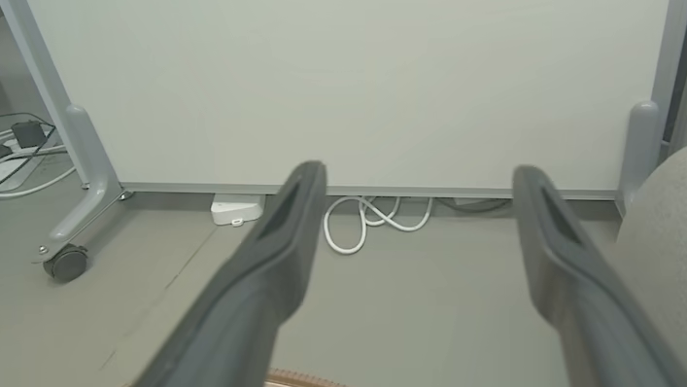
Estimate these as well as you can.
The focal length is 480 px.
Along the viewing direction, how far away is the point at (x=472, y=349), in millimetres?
639mm, roughly.

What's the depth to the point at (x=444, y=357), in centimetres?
63.9cm.

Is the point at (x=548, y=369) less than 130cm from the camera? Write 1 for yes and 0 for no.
1

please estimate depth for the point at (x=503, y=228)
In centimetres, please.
81.1cm from the camera.

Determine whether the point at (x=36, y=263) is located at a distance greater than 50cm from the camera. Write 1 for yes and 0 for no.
1

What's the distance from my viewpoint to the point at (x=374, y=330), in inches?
Its depth is about 27.5in.

